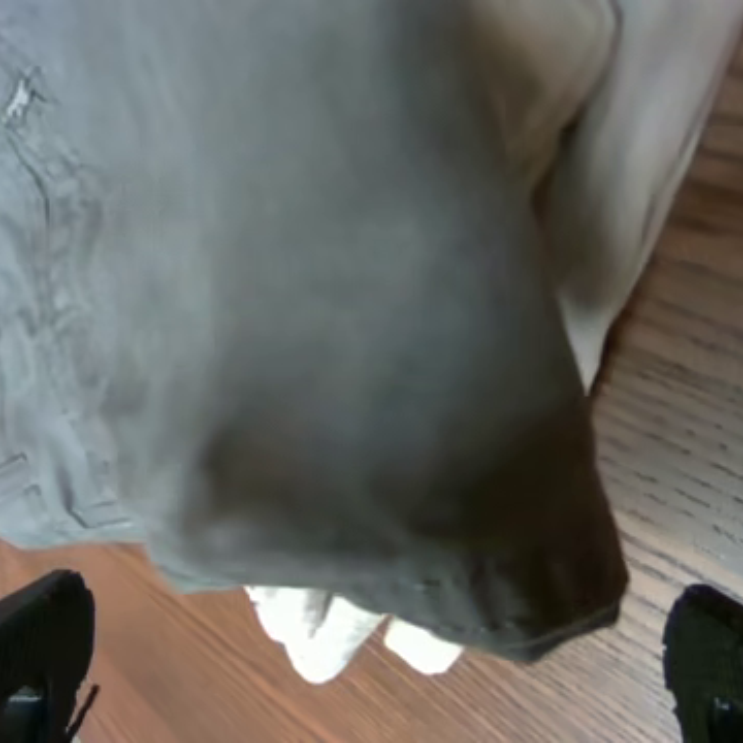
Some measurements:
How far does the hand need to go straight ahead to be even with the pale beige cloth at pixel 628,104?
Approximately 60 mm.

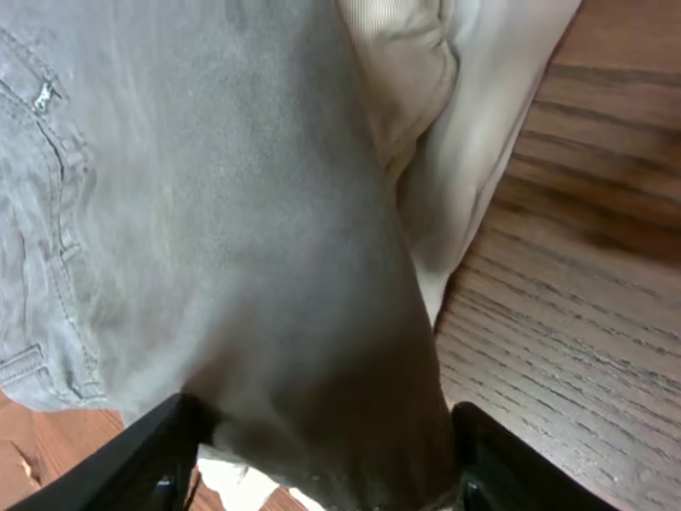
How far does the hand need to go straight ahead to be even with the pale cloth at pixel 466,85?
Approximately 52 mm.

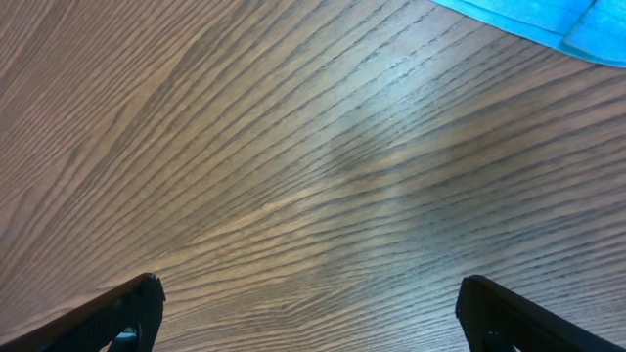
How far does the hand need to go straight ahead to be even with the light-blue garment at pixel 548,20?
Approximately 88 mm.

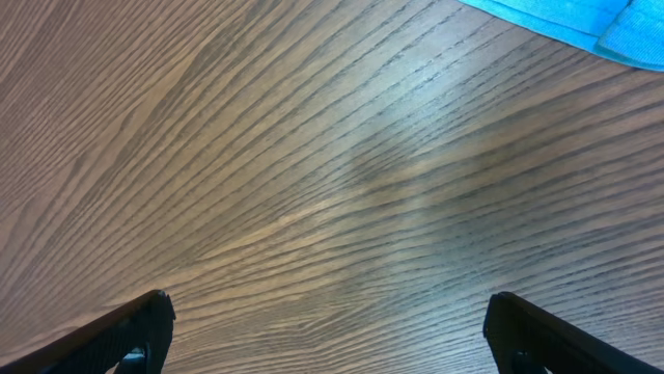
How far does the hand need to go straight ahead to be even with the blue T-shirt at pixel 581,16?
Approximately 88 mm.

